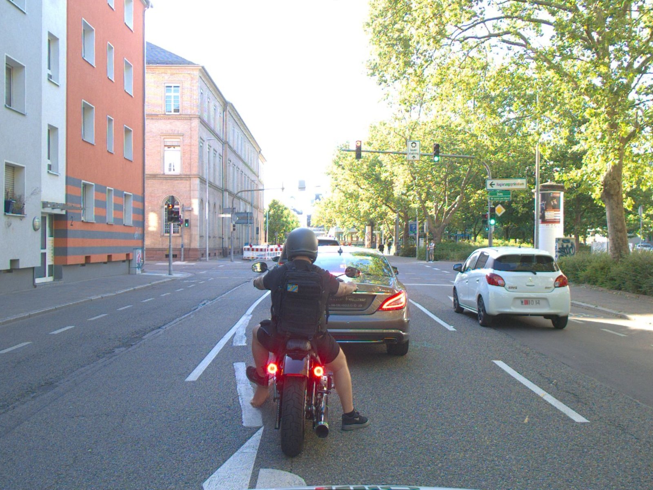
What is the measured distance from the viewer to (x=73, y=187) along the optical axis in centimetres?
2245

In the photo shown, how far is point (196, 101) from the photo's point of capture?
48307 mm

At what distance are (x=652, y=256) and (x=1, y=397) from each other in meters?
16.9

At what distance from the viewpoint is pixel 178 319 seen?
13.4 metres

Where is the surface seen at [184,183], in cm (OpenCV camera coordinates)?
(-1042, -430, 4834)

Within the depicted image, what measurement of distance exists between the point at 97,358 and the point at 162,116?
136 feet

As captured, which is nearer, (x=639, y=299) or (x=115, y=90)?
(x=639, y=299)

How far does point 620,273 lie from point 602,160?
172 inches

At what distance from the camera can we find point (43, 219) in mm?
19990

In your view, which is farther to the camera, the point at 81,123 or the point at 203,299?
the point at 81,123

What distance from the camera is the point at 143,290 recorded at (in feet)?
71.2

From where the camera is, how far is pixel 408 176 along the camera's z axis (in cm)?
5508

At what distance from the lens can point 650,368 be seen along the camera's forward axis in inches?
329

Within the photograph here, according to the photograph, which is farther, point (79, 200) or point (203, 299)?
point (79, 200)

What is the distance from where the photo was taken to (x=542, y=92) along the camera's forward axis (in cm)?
2531

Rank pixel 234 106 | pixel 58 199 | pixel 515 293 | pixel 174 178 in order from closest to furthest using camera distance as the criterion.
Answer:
pixel 515 293 → pixel 58 199 → pixel 174 178 → pixel 234 106

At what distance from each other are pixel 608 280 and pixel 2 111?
1812 cm

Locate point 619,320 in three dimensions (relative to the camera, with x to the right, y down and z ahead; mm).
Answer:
(6115, 1506, 13687)

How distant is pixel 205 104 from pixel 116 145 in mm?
24815

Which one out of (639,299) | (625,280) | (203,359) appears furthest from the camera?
(625,280)

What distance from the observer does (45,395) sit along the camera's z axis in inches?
270

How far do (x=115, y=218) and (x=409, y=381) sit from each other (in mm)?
22083

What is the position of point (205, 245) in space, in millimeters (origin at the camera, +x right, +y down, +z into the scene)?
(-9426, 44, 51383)
